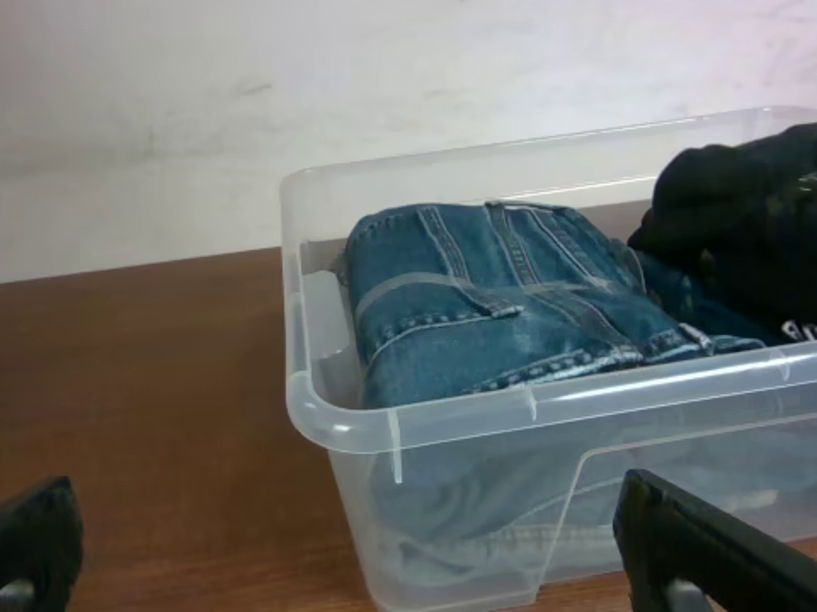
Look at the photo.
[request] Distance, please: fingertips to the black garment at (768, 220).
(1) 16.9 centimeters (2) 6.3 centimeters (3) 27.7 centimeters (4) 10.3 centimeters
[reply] (3)
